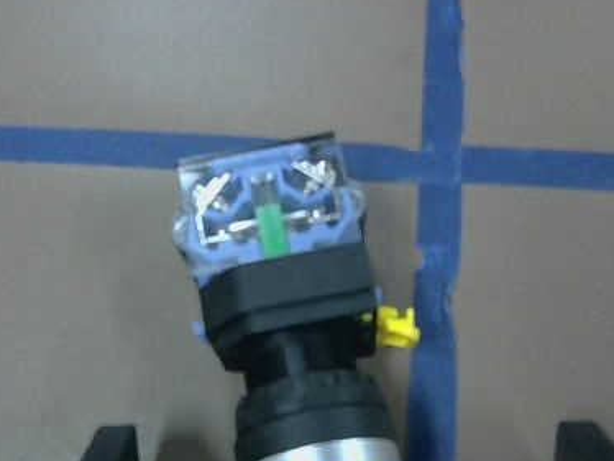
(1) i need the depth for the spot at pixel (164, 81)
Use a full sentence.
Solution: The spot at pixel (164, 81) has a depth from the camera of 0.193 meters.
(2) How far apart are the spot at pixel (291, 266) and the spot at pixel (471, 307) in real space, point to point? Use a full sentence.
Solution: The vector from the spot at pixel (291, 266) to the spot at pixel (471, 307) has a length of 0.048 meters.
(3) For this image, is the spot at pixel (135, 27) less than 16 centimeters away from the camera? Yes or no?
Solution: no
